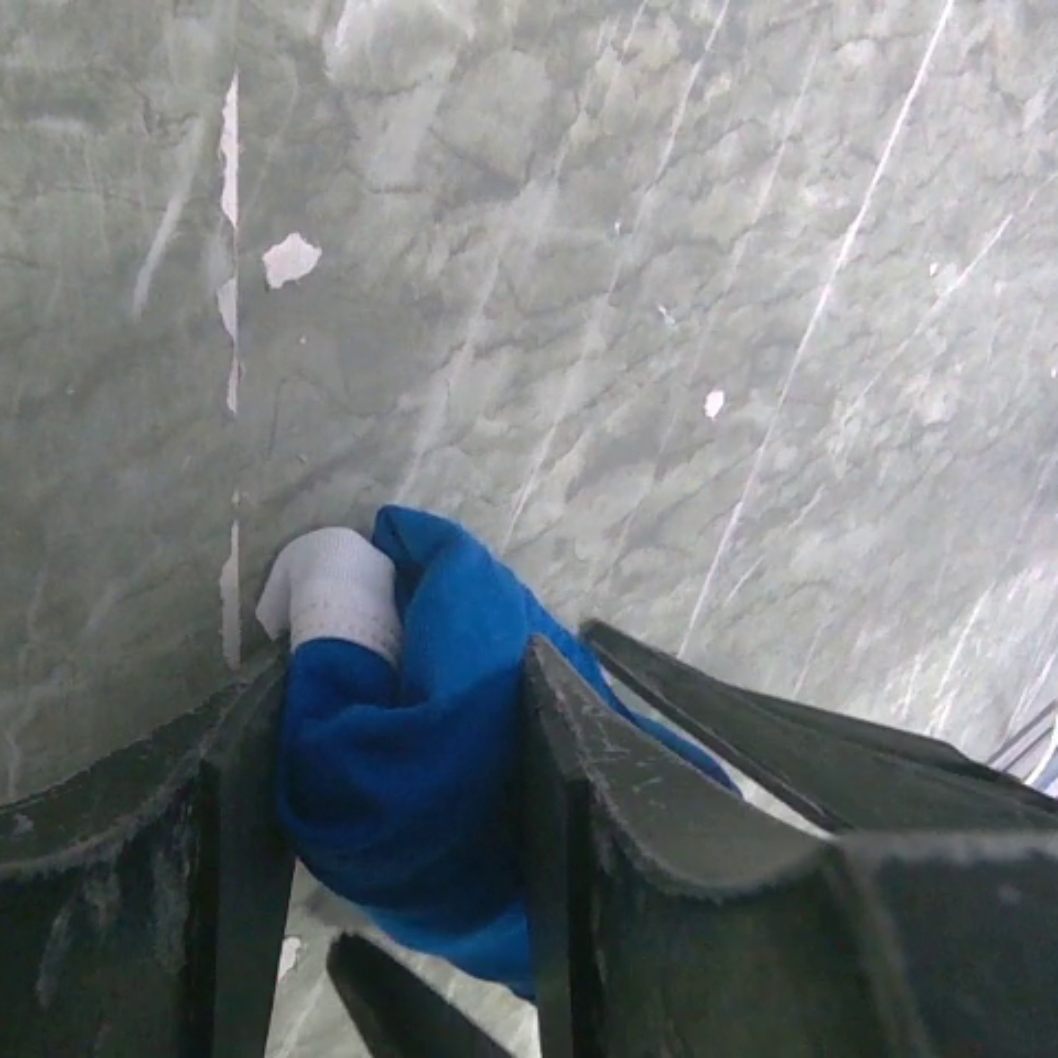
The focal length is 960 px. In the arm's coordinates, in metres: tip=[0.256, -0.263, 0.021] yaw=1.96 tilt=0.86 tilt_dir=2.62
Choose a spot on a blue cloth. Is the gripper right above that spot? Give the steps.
Blue cloth: at (397, 750)
Spot straight below the gripper: (355, 617)
Error right in the image ≈ -0.017 m (as if seen from straight overhead; perspective puts the point's pixel right of the landing spot)
Error up in the image ≈ -0.001 m
Image right, in the arm's axes = (cos(yaw), sin(yaw)) = (cos(1.96), sin(1.96)) = (-0.379, 0.925)
Image up, in the arm's axes = (-sin(yaw), cos(yaw)) = (-0.925, -0.379)
Move = error right × image right + error up × image up = -0.017 × (-0.379, 0.925) + (-0.001) × (-0.925, -0.379) = (0.007, -0.015) m
Target = tip + move = (0.256, -0.263) + (0.007, -0.015) = (0.263, -0.278) m
Distance to move = √(0.007² + (-0.015)²) = 0.017 m
Lined up (within 0.02 m)? 0.017 < 0.02, so yes
